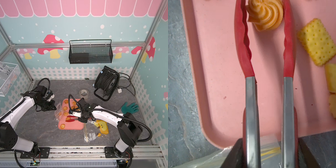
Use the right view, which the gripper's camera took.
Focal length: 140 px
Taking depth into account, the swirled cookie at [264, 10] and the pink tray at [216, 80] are 9.1 cm apart.
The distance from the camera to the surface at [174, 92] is 17.4 cm.
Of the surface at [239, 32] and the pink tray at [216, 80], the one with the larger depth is the pink tray at [216, 80].
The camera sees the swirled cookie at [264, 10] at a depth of 13.5 cm.
